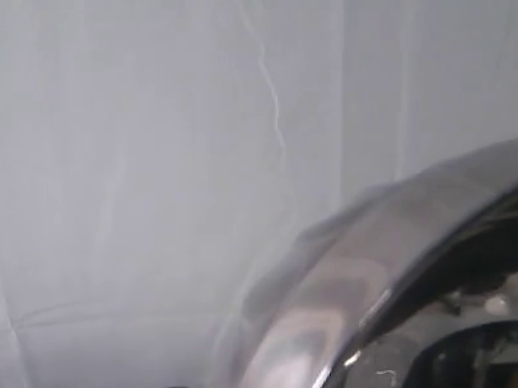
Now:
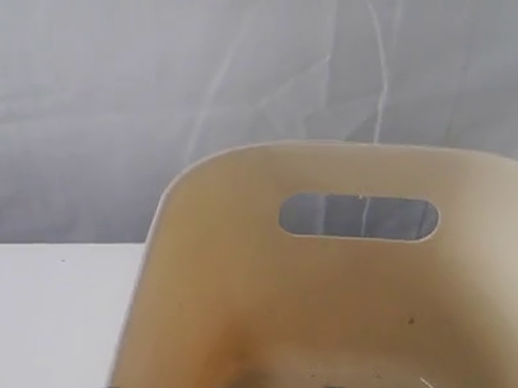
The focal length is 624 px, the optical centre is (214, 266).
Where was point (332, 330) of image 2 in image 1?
out of view
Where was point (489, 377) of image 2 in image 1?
out of view
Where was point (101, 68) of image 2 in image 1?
[145, 281]
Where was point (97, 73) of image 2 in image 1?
[141, 285]
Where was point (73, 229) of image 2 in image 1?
out of view
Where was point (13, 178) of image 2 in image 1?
[63, 368]
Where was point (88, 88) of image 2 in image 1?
[133, 297]
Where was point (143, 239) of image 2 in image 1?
out of view
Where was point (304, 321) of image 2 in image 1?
out of view
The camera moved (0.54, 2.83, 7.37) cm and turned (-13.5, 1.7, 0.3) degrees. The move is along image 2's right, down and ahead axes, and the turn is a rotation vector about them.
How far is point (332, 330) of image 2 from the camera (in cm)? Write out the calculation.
Same point in image 1: out of view, so can't triangulate
Depth by eye ≈ 36.4 cm
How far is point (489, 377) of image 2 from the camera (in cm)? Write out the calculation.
Same point in image 1: out of view, so can't triangulate
Depth by eye ≈ 31.7 cm
